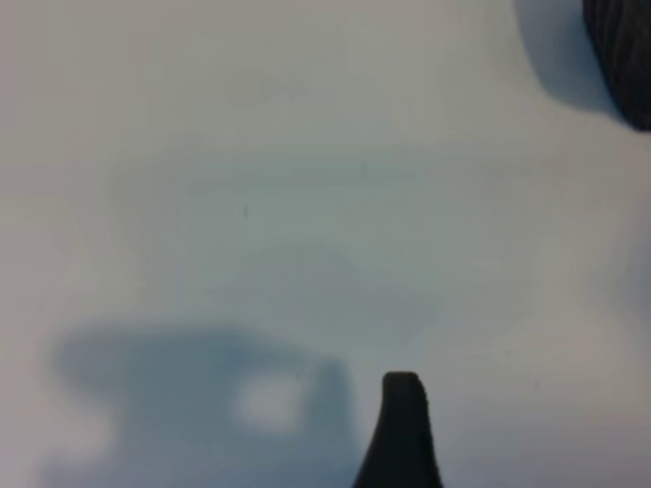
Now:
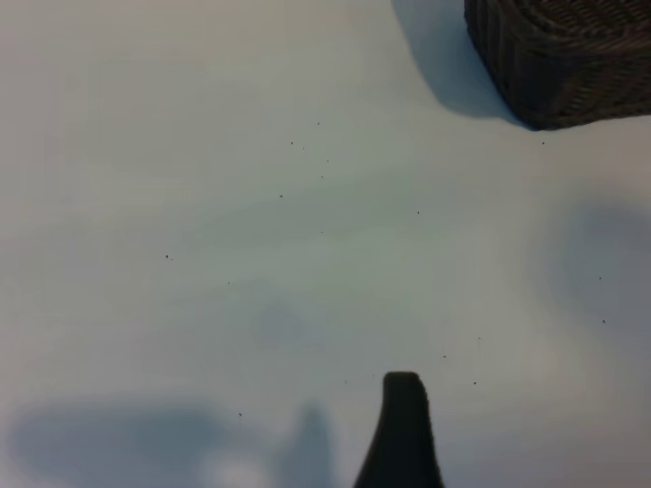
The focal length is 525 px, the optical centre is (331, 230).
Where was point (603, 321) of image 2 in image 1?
out of view
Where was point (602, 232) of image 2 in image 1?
out of view
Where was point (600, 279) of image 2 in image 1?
out of view
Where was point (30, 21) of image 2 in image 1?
out of view
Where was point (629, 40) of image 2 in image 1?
out of view
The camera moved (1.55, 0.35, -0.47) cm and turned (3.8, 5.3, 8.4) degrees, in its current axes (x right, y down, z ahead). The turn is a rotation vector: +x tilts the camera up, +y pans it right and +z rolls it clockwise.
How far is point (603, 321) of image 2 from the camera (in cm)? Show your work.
Match in image 1: out of view, so can't triangulate
Estimated depth ≈ 27.7 cm
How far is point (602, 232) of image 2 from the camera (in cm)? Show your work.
Match in image 1: out of view, so can't triangulate
Estimated depth ≈ 30.5 cm
